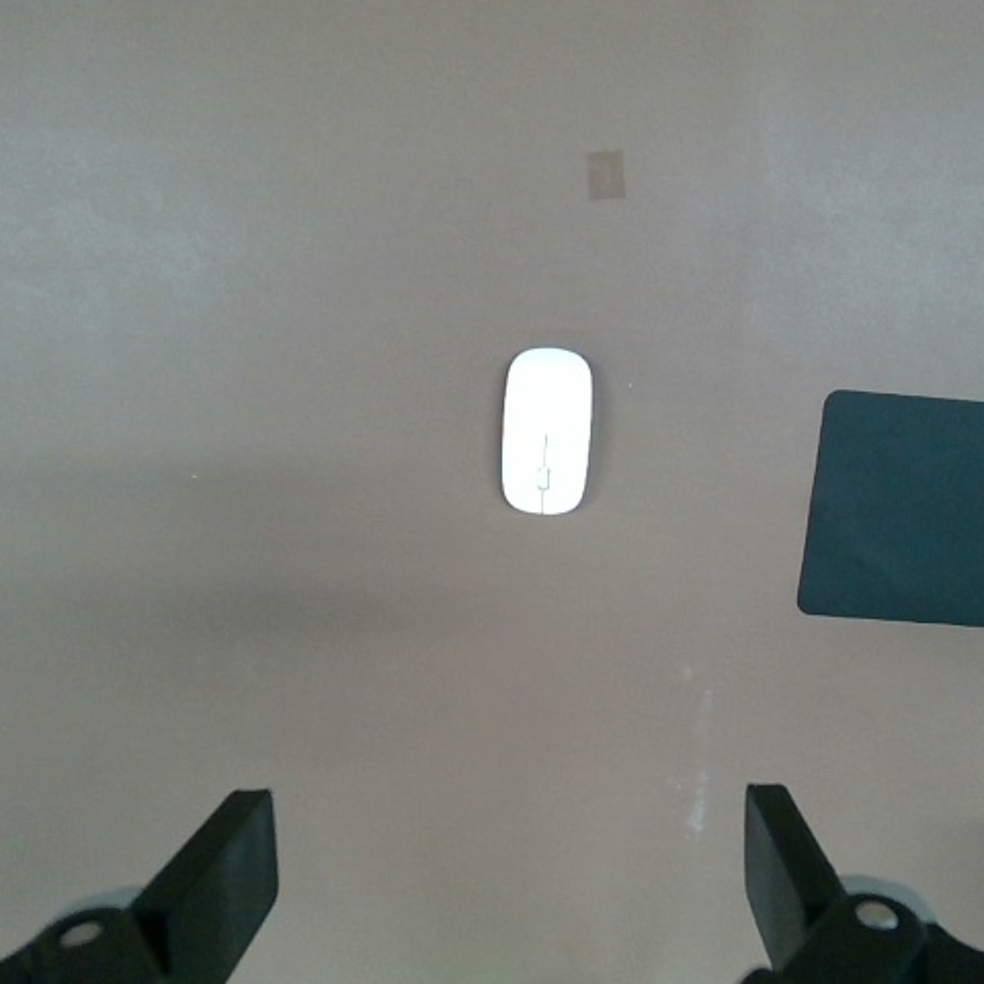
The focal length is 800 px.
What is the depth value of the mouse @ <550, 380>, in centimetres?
approximately 52.7 cm
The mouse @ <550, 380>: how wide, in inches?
approximately 2.3 in
